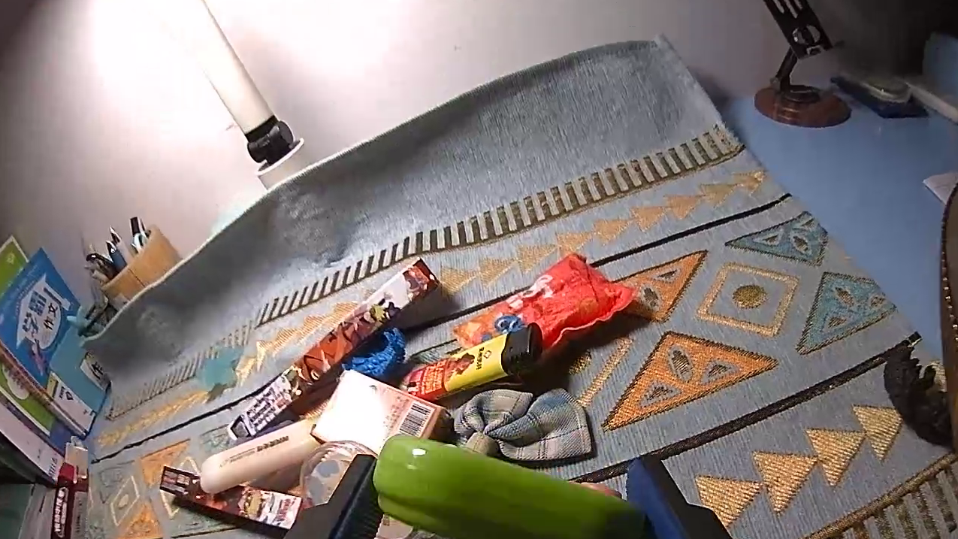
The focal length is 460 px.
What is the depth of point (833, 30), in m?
0.292
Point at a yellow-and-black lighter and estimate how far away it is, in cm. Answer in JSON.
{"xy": [479, 371], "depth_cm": 21.9}
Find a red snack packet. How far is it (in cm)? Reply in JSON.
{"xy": [565, 298], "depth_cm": 23.3}
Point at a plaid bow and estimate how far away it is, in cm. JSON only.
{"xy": [527, 424], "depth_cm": 20.1}
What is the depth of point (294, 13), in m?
0.277
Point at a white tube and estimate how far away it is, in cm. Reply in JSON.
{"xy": [257, 458], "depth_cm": 22.9}
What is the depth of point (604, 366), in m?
0.224
